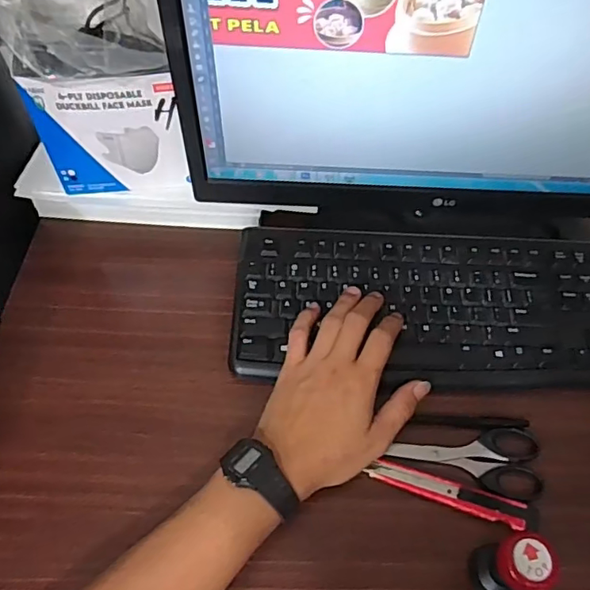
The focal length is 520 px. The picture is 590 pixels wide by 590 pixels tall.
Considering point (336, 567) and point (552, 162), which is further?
point (552, 162)

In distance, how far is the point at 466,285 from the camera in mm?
475

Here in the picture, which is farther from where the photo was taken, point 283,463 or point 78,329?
point 78,329

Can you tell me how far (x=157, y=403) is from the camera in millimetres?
439

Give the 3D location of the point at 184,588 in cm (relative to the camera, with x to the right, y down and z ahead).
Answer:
(-6.7, 17.8, 31.4)

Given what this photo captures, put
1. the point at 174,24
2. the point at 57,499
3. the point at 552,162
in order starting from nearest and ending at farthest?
the point at 174,24 → the point at 57,499 → the point at 552,162

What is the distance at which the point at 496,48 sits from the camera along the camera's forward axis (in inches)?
17.21

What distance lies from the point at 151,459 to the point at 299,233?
24.0cm

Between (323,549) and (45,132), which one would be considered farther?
(45,132)

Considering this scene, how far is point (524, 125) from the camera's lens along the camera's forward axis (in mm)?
449

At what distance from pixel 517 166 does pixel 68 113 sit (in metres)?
0.386

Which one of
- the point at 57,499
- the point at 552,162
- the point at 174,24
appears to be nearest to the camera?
the point at 174,24

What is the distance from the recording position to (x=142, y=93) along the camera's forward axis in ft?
1.393

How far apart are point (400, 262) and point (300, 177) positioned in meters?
0.125

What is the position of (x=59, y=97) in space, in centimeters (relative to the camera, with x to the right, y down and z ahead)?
(-18.2, -15.3, 42.1)

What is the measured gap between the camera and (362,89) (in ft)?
1.668

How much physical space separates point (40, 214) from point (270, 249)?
247 mm

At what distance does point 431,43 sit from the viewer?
1.152ft

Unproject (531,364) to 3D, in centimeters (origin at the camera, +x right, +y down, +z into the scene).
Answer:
(20.7, 6.1, 44.2)

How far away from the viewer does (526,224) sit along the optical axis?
21.74 inches

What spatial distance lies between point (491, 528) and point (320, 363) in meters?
0.177

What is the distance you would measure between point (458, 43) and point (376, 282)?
8.12 inches

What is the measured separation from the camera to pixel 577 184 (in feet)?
1.434
